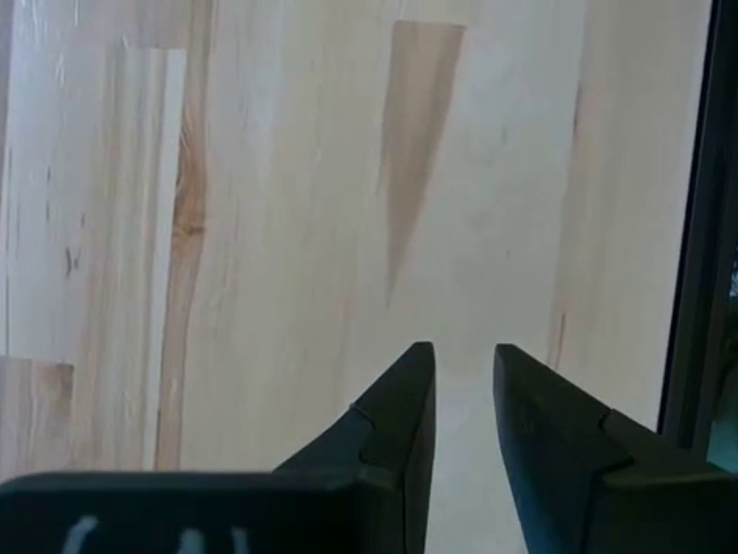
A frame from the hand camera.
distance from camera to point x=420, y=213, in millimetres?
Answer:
Around 223 mm.
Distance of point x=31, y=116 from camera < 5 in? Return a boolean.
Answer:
false
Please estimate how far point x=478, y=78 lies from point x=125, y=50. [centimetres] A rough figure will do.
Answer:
It comes to 16 cm.
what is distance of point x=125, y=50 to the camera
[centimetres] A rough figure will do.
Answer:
I'd say 25 cm.
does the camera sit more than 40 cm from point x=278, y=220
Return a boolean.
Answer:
false
